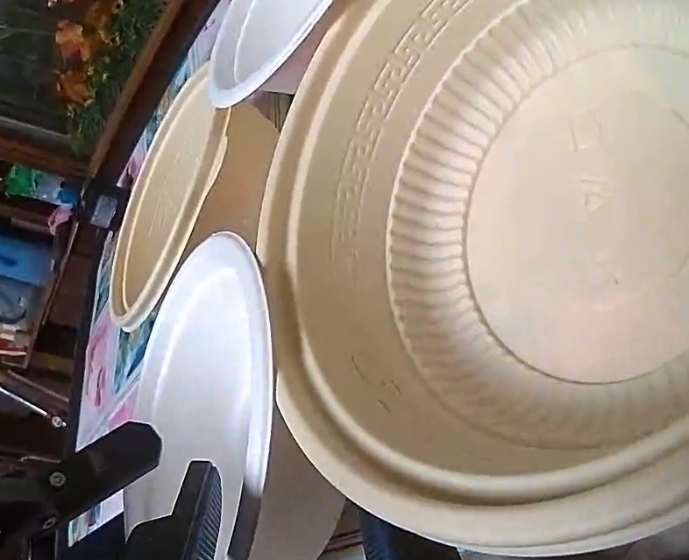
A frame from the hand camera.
Input: How far away does the spot at pixel (645, 131) sit from the point where this was shot?
Output: Maybe 10.7 centimeters.
Input: Which object has the greater depth, the large beige bowl at (600, 199) or the spot at pixel (2, 406)?
Output: The farther one is the spot at pixel (2, 406).
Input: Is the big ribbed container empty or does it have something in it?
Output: It is empty.
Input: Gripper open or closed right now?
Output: Looks open
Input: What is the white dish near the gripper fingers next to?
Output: It is next to the big beige ribbed container.
Input: Find which of the spot at pixel (171, 10) and the spot at pixel (669, 158) lies farther from the camera.
Output: The farther one is the spot at pixel (171, 10).
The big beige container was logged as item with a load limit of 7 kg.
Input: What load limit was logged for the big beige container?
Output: 7 kg
Input: Estimate how far the spot at pixel (669, 158) lies from the large beige bowl at (600, 199) in the physical scene.
Output: roughly 2.0 centimeters
